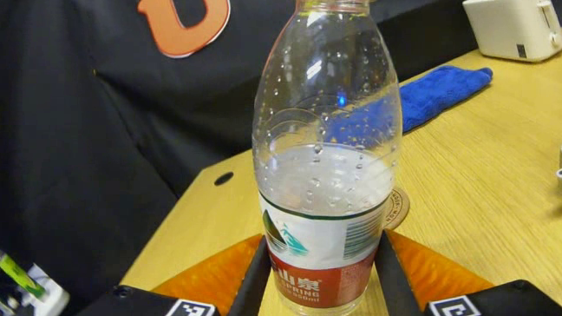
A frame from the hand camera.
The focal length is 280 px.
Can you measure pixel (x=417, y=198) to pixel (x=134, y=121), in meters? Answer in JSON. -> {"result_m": 0.716}
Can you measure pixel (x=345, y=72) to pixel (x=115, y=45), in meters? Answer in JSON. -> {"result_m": 0.800}
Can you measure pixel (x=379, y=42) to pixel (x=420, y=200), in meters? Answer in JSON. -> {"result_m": 0.208}
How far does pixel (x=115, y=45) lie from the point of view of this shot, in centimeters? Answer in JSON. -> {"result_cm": 62.0}
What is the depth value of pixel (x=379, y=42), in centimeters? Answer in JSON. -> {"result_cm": 8.5}
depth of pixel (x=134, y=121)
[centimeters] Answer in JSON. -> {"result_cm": 68.4}
